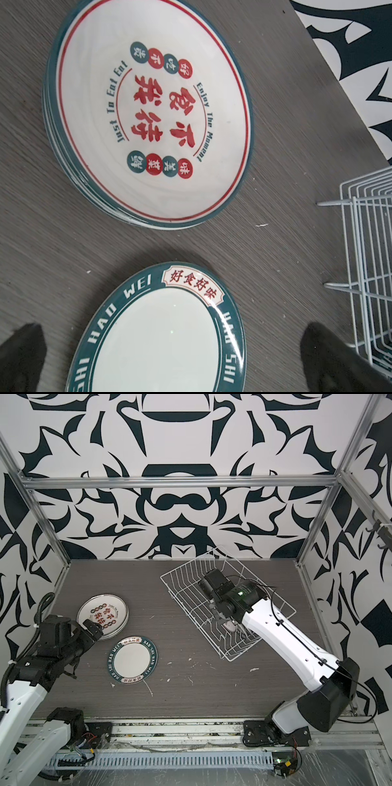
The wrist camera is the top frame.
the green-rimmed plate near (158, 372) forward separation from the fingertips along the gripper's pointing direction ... 3.4 in
